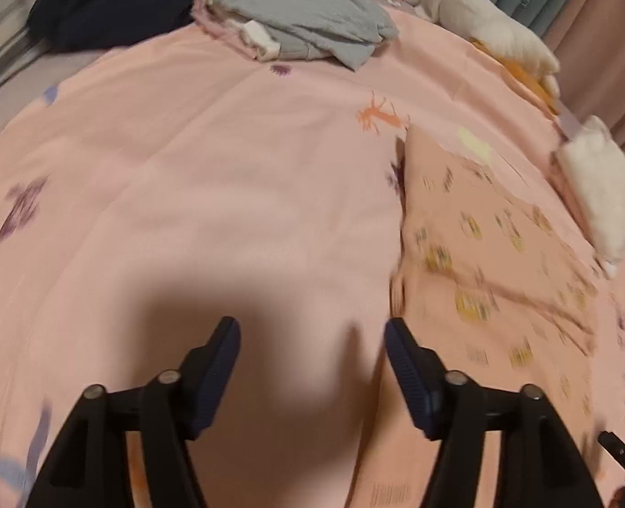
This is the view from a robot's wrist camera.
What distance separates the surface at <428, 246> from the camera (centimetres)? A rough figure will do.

20 centimetres

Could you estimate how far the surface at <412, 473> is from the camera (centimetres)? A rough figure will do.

12 centimetres

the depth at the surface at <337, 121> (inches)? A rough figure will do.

10 inches

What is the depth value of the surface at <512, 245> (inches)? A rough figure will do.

10 inches

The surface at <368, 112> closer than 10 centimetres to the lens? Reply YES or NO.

NO

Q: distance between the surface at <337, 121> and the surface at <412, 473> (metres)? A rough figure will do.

0.29 metres

